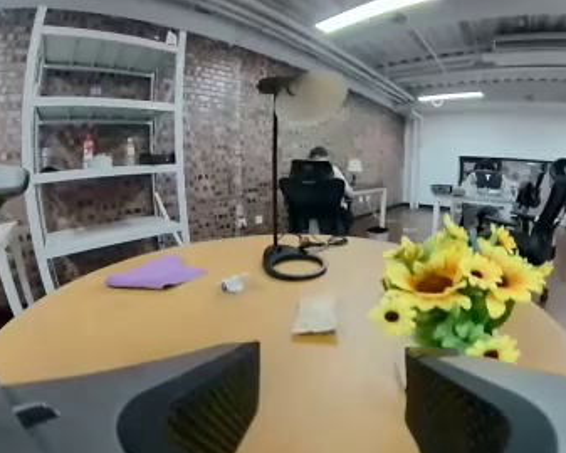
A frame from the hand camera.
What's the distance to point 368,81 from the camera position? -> Its depth is about 402.0cm.
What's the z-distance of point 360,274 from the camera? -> Roughly 52.2cm.
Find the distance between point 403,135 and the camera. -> The camera is 560.4cm from point 403,135.
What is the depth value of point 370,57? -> Point 370,57 sits about 375.3cm away.
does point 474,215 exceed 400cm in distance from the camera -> no
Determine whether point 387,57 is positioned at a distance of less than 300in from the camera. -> yes
